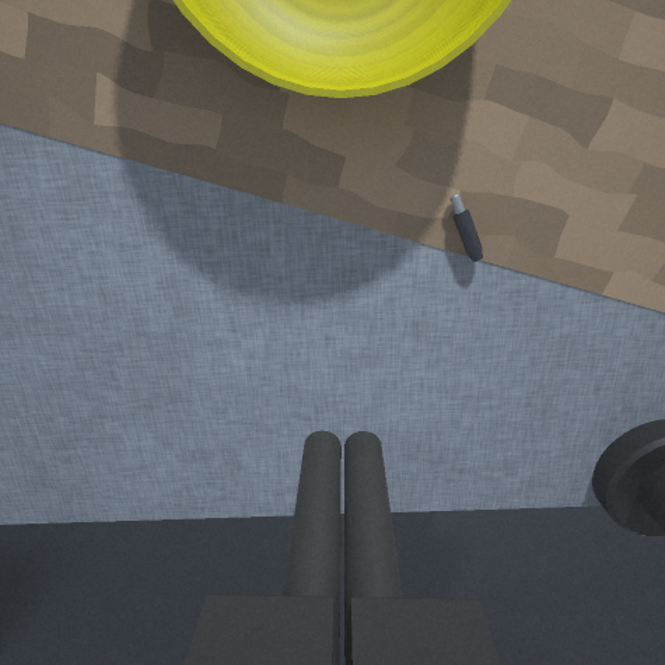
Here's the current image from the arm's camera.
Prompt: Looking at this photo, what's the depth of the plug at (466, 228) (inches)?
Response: About 9.7 in.

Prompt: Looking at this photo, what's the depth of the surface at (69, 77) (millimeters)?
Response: The camera is 227 mm from the surface at (69, 77).

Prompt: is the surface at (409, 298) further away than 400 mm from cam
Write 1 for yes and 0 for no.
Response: 0

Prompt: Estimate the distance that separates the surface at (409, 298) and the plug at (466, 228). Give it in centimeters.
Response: About 5.3 cm apart.

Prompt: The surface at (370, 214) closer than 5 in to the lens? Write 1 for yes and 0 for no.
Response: 0

